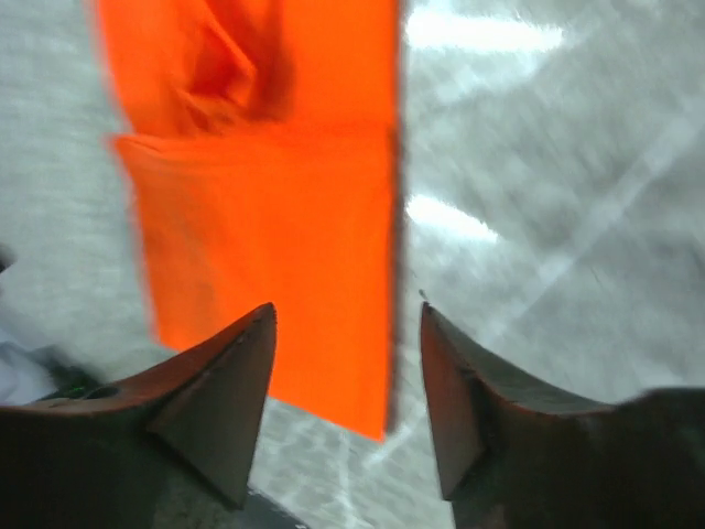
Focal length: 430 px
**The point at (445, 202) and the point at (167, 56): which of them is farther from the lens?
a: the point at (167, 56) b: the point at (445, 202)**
a

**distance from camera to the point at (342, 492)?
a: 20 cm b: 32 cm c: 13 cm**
b

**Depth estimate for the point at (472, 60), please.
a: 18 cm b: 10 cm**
a

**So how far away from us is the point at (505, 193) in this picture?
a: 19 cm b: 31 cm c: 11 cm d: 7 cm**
a

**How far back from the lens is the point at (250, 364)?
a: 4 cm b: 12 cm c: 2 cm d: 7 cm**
b

